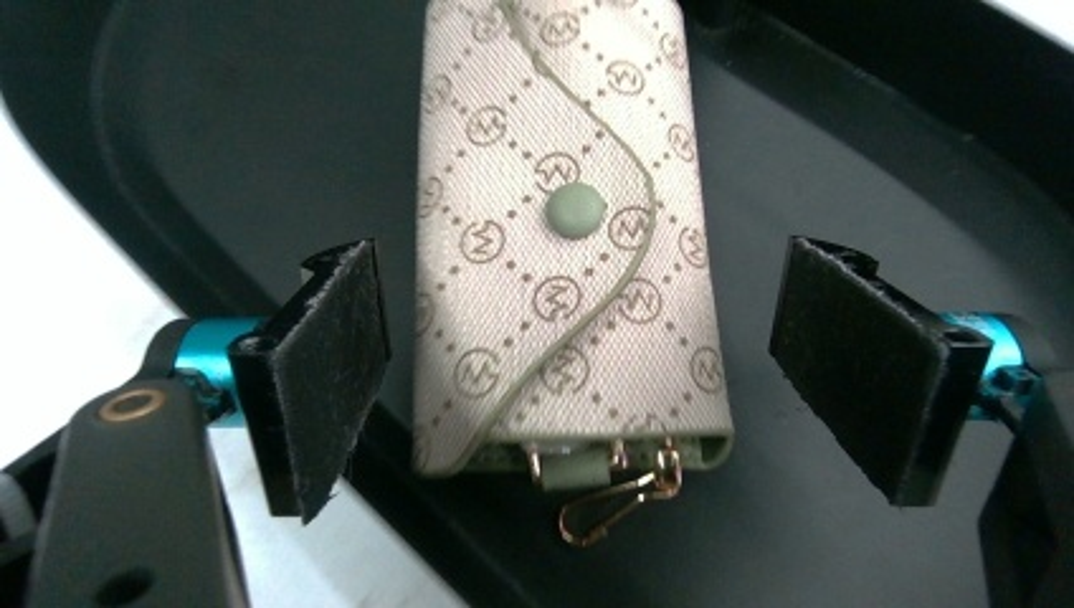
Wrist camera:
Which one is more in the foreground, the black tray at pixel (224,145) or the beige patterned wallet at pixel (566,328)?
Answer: beige patterned wallet
